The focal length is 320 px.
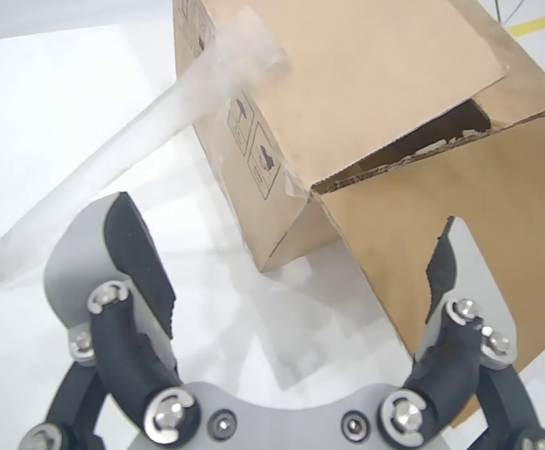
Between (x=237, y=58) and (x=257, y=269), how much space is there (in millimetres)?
186

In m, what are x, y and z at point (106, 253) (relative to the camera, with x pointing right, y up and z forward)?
(-0.046, -0.008, 0.090)

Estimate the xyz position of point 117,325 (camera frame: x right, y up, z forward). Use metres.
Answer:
(-0.036, -0.024, 0.076)

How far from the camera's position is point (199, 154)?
35.0 cm

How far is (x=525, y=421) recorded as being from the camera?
6.9cm

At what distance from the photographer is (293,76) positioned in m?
0.18

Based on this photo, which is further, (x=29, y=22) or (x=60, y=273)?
(x=29, y=22)

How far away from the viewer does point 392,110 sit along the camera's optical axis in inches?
6.71

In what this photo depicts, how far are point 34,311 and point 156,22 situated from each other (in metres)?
0.37

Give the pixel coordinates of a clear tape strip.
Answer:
(121, 149)

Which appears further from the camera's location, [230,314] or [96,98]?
[96,98]

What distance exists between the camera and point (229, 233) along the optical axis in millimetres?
323

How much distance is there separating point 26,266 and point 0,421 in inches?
4.58

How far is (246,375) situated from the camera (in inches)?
10.93

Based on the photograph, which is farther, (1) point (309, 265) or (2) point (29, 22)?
(2) point (29, 22)

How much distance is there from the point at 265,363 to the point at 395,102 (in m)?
0.23

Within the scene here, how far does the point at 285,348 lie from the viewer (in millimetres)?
292

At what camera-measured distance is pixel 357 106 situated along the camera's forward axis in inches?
6.90
